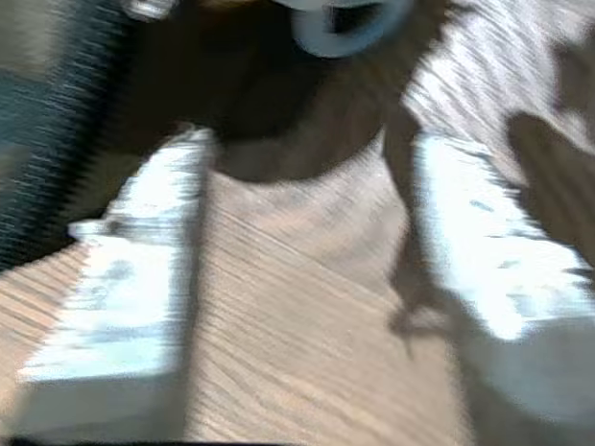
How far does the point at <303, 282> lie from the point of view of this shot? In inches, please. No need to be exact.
Looks like 11 in.

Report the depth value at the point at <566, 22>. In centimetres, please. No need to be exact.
Somewhere near 21 cm.

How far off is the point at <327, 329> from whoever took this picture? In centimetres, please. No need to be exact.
Somewhere near 27 cm.

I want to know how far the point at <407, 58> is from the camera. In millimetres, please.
It's roughly 229 mm from the lens.

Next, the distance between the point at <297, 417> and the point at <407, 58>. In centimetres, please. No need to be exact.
Roughly 17 cm in a straight line.

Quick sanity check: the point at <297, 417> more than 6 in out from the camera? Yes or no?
yes

